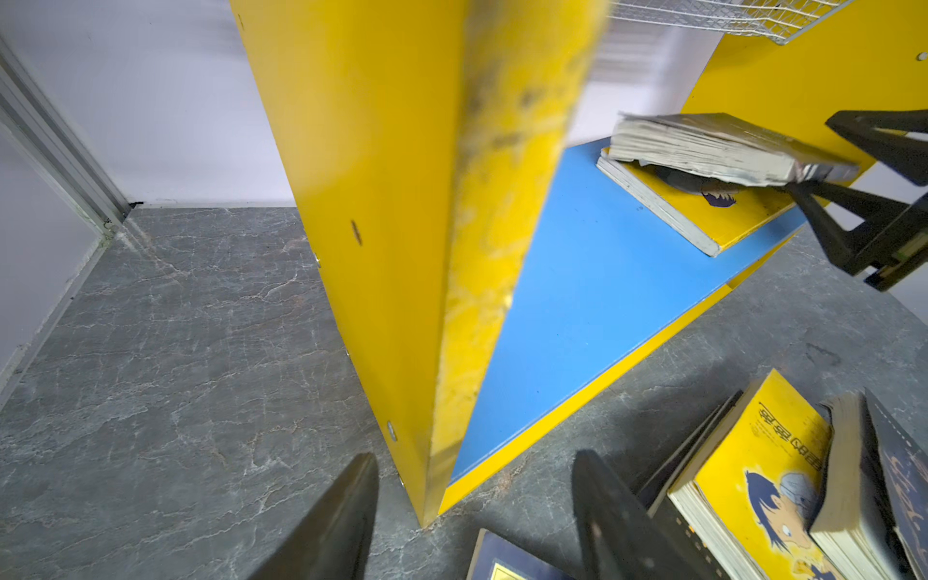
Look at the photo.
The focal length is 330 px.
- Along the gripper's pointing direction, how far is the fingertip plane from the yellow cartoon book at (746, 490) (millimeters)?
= 92
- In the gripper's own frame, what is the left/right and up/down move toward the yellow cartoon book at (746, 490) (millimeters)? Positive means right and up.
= 213, -153
